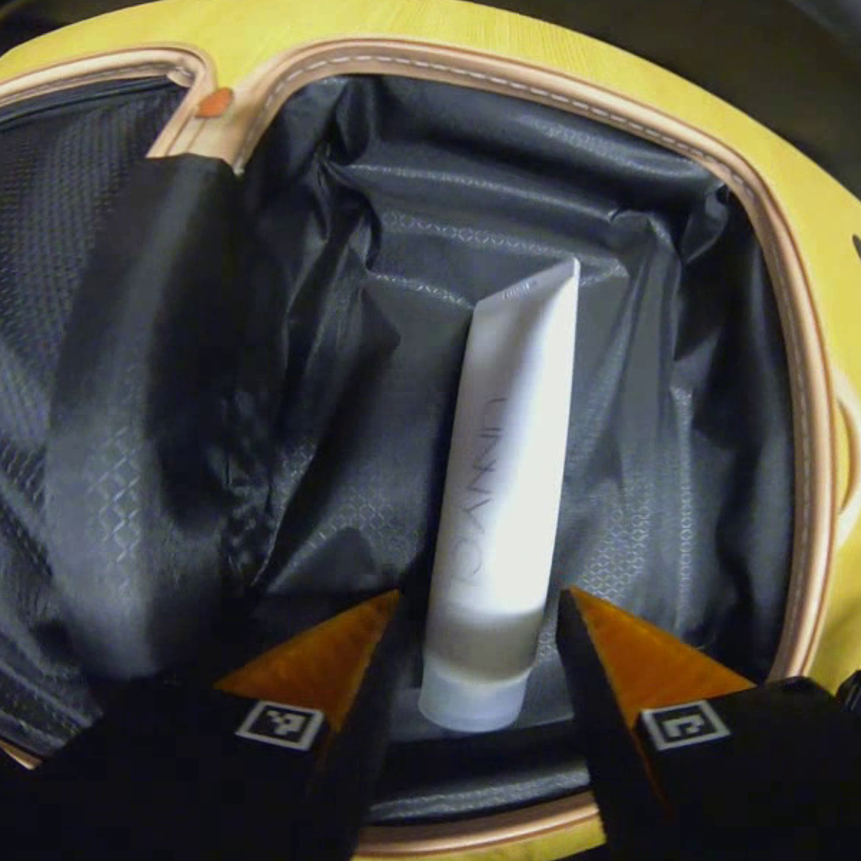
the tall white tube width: 0.034 metres
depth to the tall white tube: 0.125 metres
